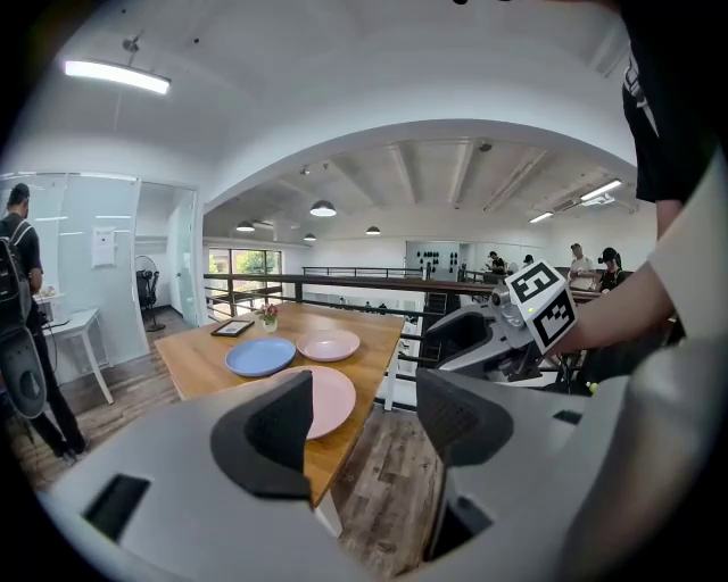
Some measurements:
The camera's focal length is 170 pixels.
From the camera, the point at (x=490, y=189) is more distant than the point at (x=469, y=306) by 3.60 metres.
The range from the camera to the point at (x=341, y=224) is 6.54 metres.
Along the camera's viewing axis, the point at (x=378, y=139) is 1.12 metres out.
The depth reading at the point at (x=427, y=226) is 5.76 metres.
